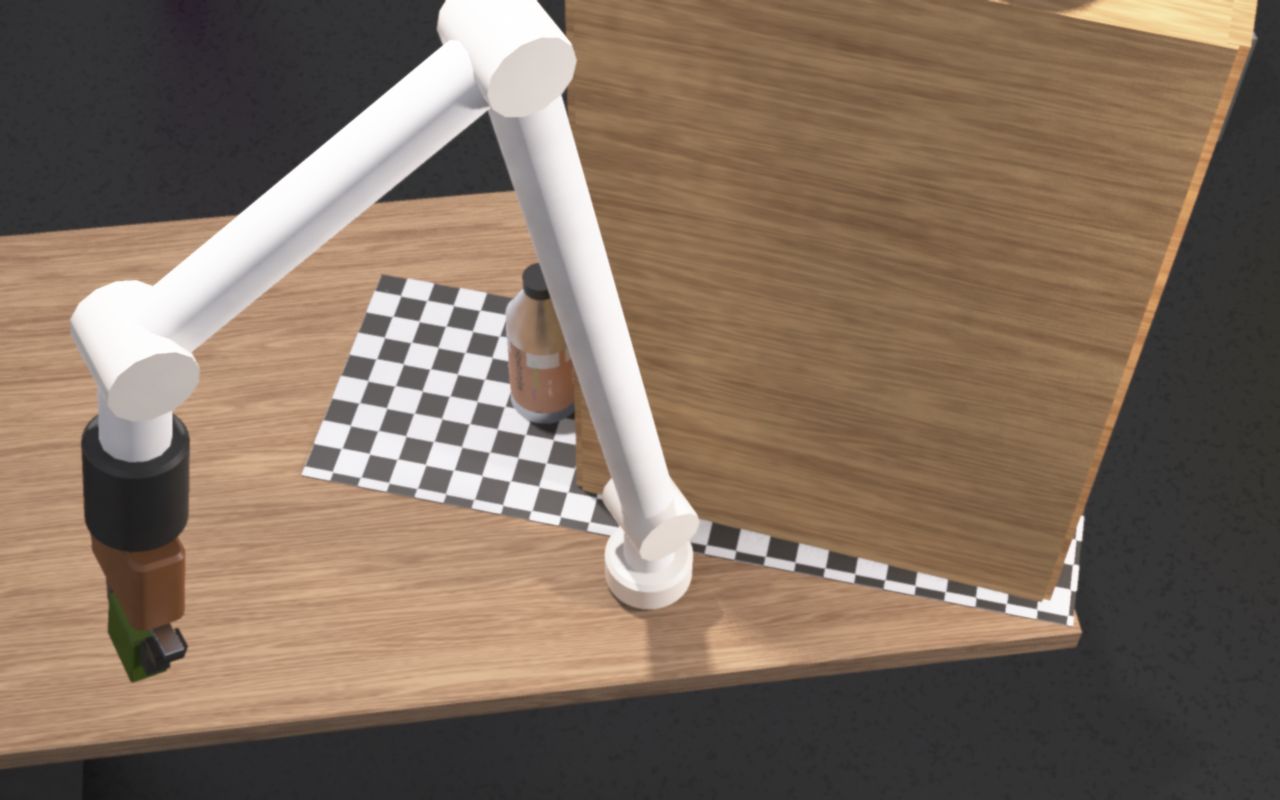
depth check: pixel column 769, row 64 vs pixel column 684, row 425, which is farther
Pixel column 684, row 425.

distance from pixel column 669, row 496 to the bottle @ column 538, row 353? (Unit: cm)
Roughly 20 cm.

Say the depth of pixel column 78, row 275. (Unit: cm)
Roughly 178 cm.

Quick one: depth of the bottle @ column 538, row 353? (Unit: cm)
Roughly 161 cm.

